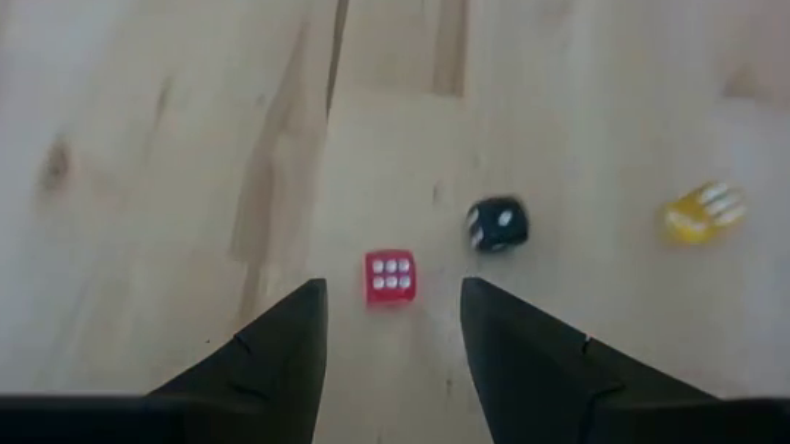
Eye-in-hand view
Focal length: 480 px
<question>From the tips of the fingers, how far is it to the small red die at <387, 264>, in cm? Reply in plain English.</question>
<answer>The distance separating the small red die at <387, 264> from the fingertips is 2.8 cm.</answer>
<question>Needed: the hand-frame displacement taking the fingertips to the black die at <499, 220>. (Unit: cm) Reply in plain English.</question>
<answer>Measured from the fingertips in the gripper frame, the black die at <499, 220> lies 3.0 cm to the right, 0.8 cm up and 2.8 cm forward.</answer>
<question>Along the tool's pointing axis, how far past the tip is the tiny yellow die at <704, 213>, in cm? Reply in plain English.</question>
<answer>Along where the gripper points, the separation between its tips and the tiny yellow die at <704, 213> is 3.6 cm.</answer>
<question>How far left or right should I steer the arm to line up with the tiny yellow die at <704, 213>, in cm? Reply in plain English.</question>
<answer>The off-center distance of the tiny yellow die at <704, 213> from the gripper centerline is 9.4 cm to the right.</answer>
<question>wrist view, how much up or down to line the jaws with the tiny yellow die at <704, 213>, in cm? Reply in plain English.</question>
<answer>To line the gripper up with the tiny yellow die at <704, 213> in its own frame, it must move 0.7 cm up.</answer>
